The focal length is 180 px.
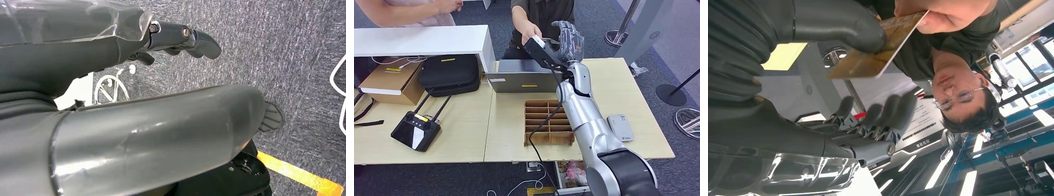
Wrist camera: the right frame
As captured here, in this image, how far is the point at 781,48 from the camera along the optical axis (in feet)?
1.974
